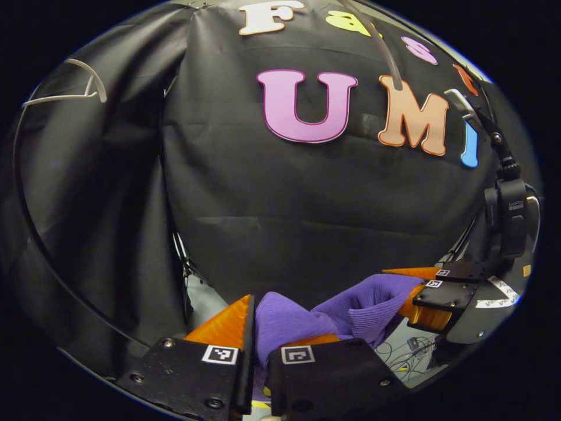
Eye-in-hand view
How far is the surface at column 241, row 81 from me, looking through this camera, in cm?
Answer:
~40.9 centimetres.
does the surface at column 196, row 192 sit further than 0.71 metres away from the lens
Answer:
No.
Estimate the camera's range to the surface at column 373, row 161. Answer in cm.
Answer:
~48.5 centimetres.
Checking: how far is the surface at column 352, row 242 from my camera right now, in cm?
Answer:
~61.7 centimetres.
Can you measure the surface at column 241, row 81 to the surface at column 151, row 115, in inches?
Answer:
~11.3 inches.
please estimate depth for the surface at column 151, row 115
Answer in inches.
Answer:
~15.0 inches.
